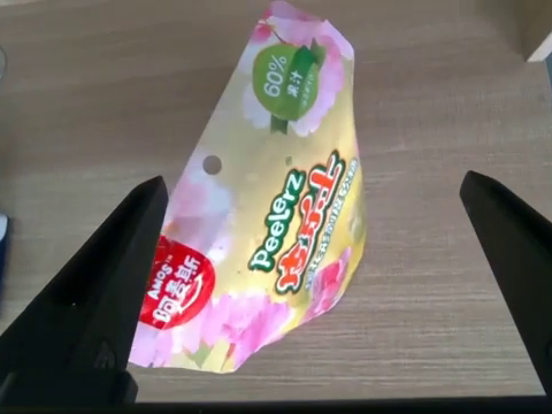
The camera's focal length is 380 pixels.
How far back is the spot at pixel [64, 223] relative to the spot at pixel [292, 221], as seen by the camera? A rough figure will do.
Answer: Roughly 19 centimeters.
Range to the spot at pixel [388, 300]? A rough figure will do.
Answer: Maybe 31 centimeters.
From the camera's point of view, is the spot at pixel [222, 184] more than 25 centimeters away?
Answer: Nope.
What's the distance between the spot at pixel [292, 221] and the spot at pixel [384, 137]? A rough figure will do.
Answer: I get 18 centimeters.
40 centimeters: is the spot at pixel [400, 228] farther than that from the camera?
Answer: Nope.
How far into the scene is the spot at pixel [384, 137], counting from the camera? A rough figure will do.
Answer: About 33 centimeters from the camera.
